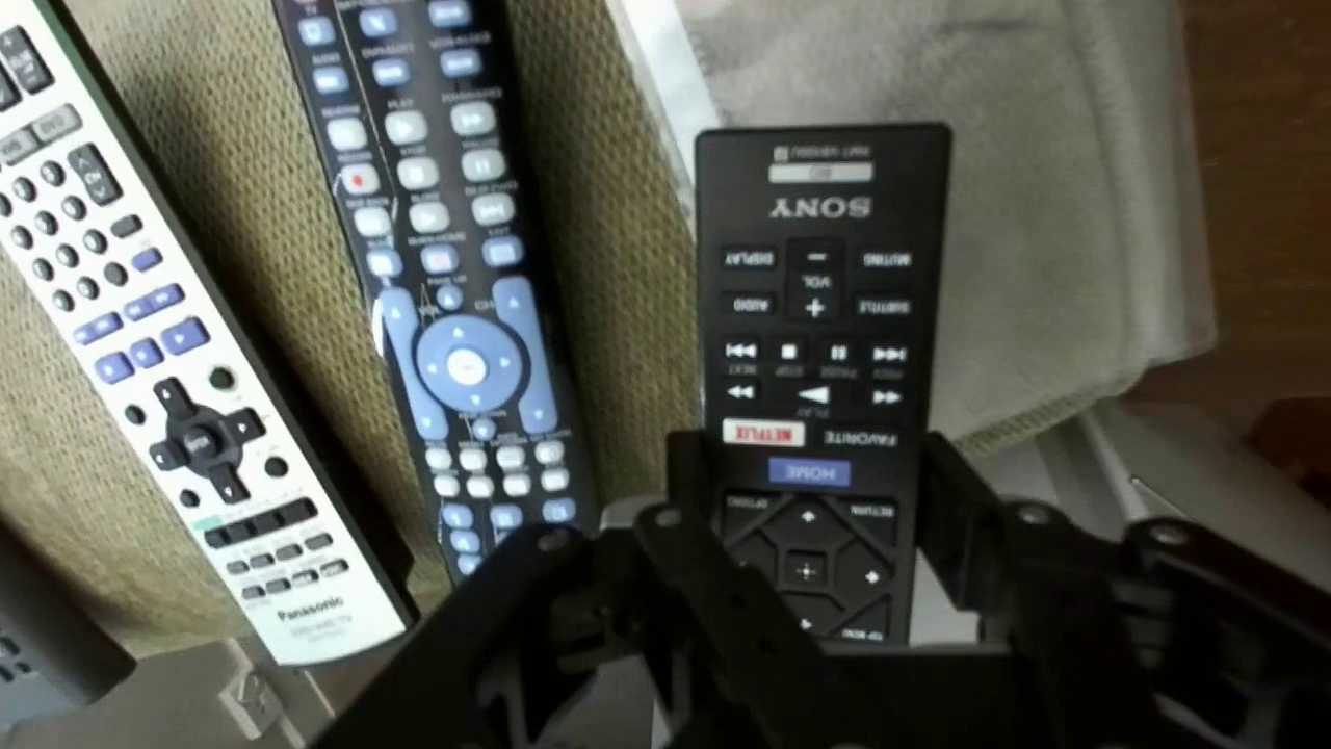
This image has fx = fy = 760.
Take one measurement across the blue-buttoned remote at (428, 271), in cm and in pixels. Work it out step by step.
Actual size ≈ 4.5 cm
Endpoints: (363, 291), (542, 238)
Size in the image = √((542 − 363)² + (291 − 238)²) = 187 px
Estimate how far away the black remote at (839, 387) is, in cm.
14.2
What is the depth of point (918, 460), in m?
0.148
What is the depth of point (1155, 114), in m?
0.183
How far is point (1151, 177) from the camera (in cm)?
18.5
